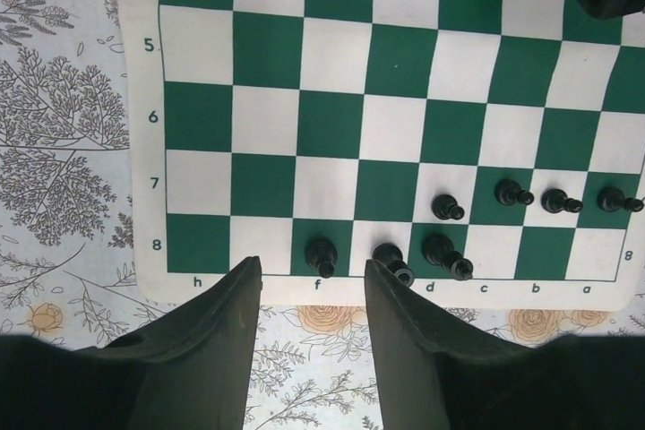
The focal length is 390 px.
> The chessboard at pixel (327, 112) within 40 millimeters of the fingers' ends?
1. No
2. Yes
1. No
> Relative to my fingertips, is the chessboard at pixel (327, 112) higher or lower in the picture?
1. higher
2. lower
1. higher
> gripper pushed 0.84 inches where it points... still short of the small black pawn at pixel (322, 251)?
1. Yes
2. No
1. Yes
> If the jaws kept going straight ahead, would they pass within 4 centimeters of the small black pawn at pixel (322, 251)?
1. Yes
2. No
2. No
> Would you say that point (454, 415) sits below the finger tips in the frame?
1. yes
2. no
1. yes
